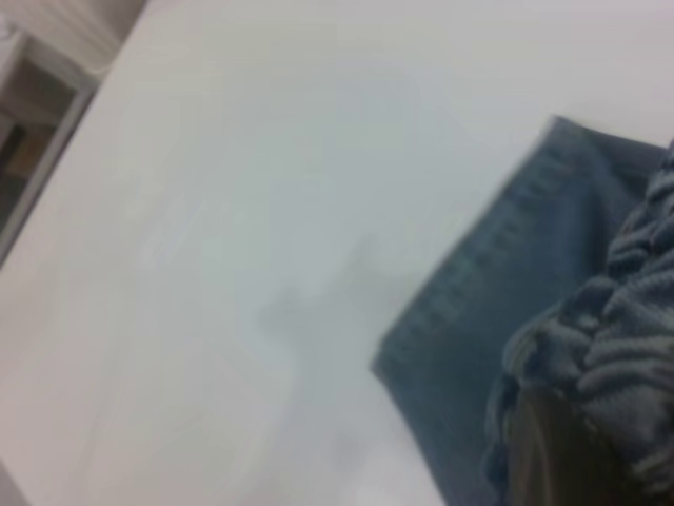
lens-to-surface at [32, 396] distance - 23.3 inches.
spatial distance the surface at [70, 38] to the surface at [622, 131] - 26.0 inches.
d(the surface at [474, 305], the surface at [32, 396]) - 17.2 inches.
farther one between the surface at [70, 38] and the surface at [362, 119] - The surface at [70, 38].
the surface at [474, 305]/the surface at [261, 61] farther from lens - The surface at [261, 61].
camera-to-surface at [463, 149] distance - 15.7 inches.
